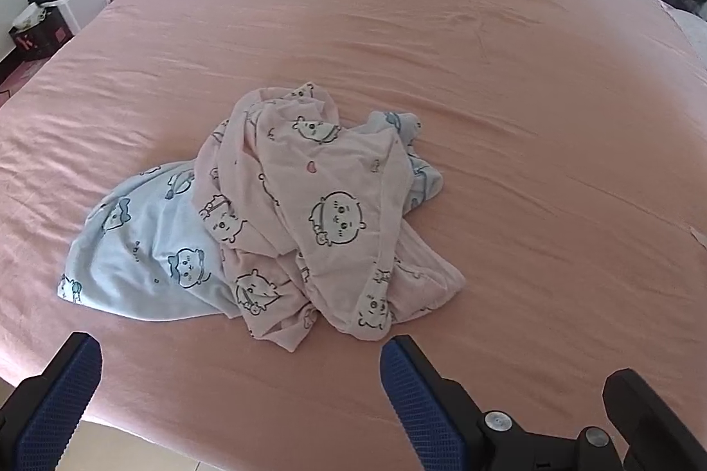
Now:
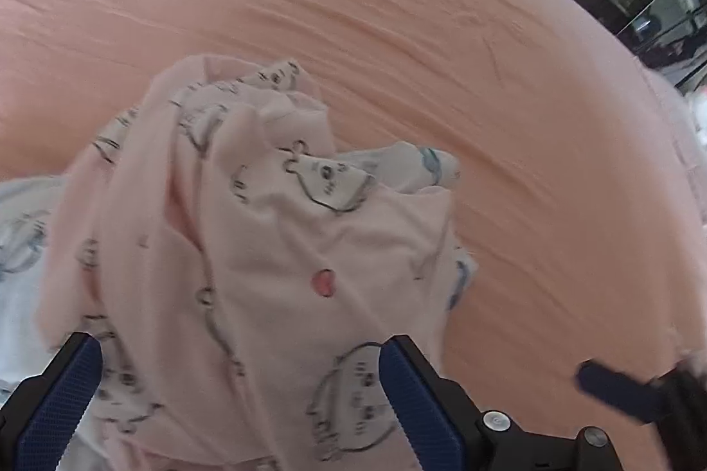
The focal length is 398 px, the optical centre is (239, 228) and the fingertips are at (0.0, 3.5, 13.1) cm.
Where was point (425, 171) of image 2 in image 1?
[389, 124]
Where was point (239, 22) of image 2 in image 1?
[286, 65]
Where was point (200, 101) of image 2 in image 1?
[255, 108]
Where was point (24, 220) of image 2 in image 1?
[183, 173]
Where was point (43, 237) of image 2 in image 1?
[192, 176]
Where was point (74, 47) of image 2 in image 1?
[188, 97]
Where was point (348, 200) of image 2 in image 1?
[325, 137]
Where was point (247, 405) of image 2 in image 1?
[283, 219]
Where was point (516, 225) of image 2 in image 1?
[485, 153]
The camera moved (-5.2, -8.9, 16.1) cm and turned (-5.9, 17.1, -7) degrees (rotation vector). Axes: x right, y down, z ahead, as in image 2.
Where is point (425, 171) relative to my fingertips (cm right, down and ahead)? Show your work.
Same point in image 1: (389, 124)
Lens distortion: noticeable, but triangulation still works here
With the camera's turn undone = (389, 124) rotated by (5.9, -17.1, 7) degrees = (280, 99)
Parallax in x = 280 - 425 = -145 px
Pixels from centre = 280 - 239 = 41 px
Depth = (focal length * move right - pixels from centre * move ahead) / parallax = (398 * (-5.2) - 41 * 16.1) / (-145) = (-2069.6 - 660.1) / (-145) = -2729.7 / (-145) = 18.8 cm
Right of the camera ≈ 9.6 cm
Down from the camera ≈ -2.9 cm
From the fingertips = (right, down, depth) - fingertips = (9.6, -2.9, 18.8) - (0.0, 3.5, 13.1) = (9.6, -6.4, 5.7) cm
Between the fingers? no
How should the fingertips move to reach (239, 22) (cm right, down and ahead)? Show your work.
Same point in image 1: (286, 65)
Lens distortion: too large to triangulate
Depth ≈ 30.0 cm
Right of the camera ≈ 0.0 cm
Down from the camera ≈ -17.2 cm
From the fingertips = (right, down, depth) - fingertips = (0.0, -17.2, 30.0) - (0.0, 3.5, 13.1) = (0.0, -20.7, 16.9) cm
Between the fingers? no
